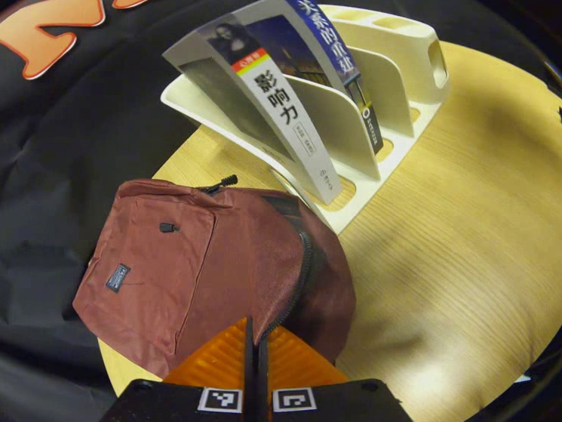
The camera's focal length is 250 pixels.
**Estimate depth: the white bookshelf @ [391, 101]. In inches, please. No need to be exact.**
Approx. 9in

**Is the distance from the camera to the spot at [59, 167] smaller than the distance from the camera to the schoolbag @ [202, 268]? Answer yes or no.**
No

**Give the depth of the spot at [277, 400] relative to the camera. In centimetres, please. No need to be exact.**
Approx. 6cm

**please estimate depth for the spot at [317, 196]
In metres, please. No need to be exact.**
Approx. 0.27m

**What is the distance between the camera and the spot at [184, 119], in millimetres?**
Approx. 501mm

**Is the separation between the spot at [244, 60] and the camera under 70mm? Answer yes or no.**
No

